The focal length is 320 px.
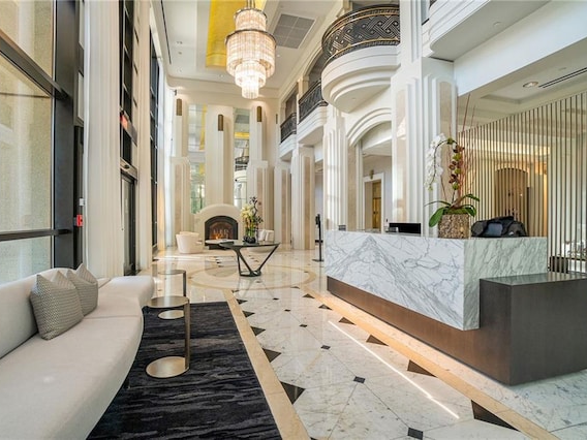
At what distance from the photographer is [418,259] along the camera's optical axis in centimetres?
319

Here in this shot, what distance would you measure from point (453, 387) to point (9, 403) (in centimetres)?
263

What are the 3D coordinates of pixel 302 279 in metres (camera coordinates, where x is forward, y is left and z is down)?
(6.38, -0.17, 1.20)

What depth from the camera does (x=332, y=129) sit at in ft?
28.5

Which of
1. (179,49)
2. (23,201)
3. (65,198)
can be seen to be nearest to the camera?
(23,201)

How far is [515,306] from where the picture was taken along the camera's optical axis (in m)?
2.36

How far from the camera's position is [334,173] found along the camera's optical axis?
28.4 ft

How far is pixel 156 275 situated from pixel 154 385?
4737 mm

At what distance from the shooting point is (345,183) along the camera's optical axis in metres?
8.27

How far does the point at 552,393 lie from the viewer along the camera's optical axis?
231cm

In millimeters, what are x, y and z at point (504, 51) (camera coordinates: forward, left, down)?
(4479, -2920, -2339)

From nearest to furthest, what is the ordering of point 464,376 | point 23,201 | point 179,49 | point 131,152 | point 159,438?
point 159,438 → point 464,376 → point 23,201 → point 131,152 → point 179,49

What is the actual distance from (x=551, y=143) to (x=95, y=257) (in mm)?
6333

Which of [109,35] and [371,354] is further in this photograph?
[109,35]

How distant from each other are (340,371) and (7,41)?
385 centimetres

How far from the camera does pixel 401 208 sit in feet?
19.2

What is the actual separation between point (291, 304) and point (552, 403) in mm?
2996

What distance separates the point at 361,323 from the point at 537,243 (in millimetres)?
1923

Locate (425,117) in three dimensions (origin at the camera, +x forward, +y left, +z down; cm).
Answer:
(533, -219, -171)

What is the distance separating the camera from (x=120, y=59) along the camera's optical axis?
18.9 feet

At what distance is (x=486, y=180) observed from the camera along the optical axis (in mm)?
5364

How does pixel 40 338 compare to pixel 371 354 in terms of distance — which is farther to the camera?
pixel 371 354

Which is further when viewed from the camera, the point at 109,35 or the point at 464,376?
the point at 109,35
